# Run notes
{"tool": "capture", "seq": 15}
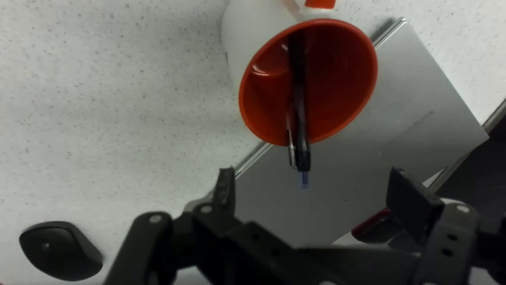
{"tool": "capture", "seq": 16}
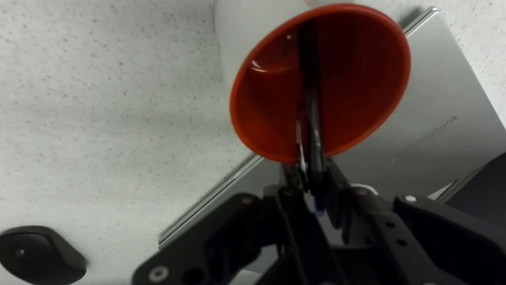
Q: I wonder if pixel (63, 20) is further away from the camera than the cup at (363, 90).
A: yes
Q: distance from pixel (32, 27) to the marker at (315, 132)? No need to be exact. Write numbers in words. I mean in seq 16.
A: seven inches
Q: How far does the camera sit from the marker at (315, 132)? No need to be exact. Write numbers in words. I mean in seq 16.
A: six inches
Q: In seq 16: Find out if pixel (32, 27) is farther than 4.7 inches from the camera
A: yes
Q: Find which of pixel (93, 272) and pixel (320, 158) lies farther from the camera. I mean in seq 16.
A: pixel (93, 272)
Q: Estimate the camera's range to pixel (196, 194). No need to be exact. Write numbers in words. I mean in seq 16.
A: thirteen inches
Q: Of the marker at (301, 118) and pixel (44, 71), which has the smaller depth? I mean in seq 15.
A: the marker at (301, 118)
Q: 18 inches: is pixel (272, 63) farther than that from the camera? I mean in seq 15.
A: no
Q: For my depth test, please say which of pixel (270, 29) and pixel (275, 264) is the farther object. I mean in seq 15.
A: pixel (270, 29)
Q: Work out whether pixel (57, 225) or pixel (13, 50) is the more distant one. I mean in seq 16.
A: pixel (57, 225)
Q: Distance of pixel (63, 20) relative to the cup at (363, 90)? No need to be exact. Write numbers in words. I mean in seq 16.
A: seven inches
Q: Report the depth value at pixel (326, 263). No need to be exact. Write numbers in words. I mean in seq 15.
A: three inches
